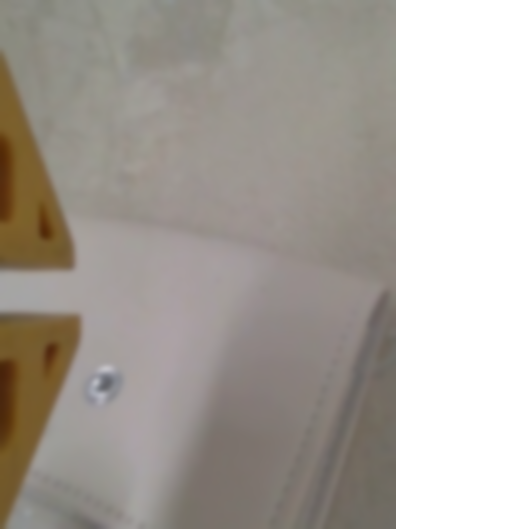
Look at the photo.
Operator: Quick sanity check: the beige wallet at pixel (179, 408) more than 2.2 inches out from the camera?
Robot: Yep
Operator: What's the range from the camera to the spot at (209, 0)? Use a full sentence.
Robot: The range from the camera to the spot at (209, 0) is 8.7 inches.
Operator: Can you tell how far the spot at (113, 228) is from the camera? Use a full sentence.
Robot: The spot at (113, 228) lies at roughly 6.3 inches from the camera.
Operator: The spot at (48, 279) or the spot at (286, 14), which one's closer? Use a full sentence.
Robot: Measured from the camera, the closer of the spot at (286, 14) and the spot at (48, 279) is the spot at (48, 279).
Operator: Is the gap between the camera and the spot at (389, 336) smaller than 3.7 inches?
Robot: Nope
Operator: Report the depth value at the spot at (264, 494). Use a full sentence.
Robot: The z-distance from the camera to the spot at (264, 494) is 4.2 inches.
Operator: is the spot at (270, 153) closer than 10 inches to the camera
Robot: Yep
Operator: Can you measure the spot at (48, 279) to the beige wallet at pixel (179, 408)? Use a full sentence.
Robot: The distance of the spot at (48, 279) from the beige wallet at pixel (179, 408) is about 2.3 inches.
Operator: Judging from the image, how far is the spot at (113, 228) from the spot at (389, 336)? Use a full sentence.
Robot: The straight-line distance between the spot at (113, 228) and the spot at (389, 336) is 3.2 inches.
